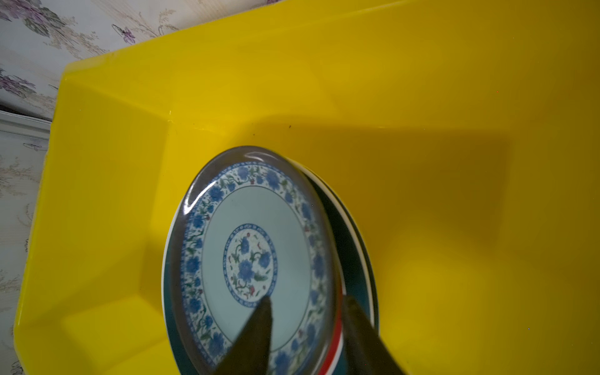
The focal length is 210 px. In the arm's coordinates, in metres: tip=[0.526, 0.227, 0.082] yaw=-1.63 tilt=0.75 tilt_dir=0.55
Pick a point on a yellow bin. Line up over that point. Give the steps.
Yellow bin: pixel (276, 73)
Where the gripper would land: (321, 289)
Offset right in the picture ≈ -0.011 m
Offset up in the picture ≈ 0.107 m
Picture right, in the arm's axes = (cos(yaw), sin(yaw)) = (cos(-1.63), sin(-1.63)) = (-0.059, -0.998)
Picture up, in the arm's axes = (-sin(yaw), cos(yaw)) = (0.998, -0.059)
Move = offset right * picture right + offset up * picture up = -0.011 * (-0.059, -0.998) + 0.107 * (0.998, -0.059) = (0.107, 0.005) m
Goal = tip + move = (0.526, 0.227) + (0.107, 0.005) = (0.633, 0.232) m
Distance to move = sqrt(0.107^2 + 0.005^2) = 0.107 m
Lined up already (within 0.02 m)? 0.107 >= 0.02, so no
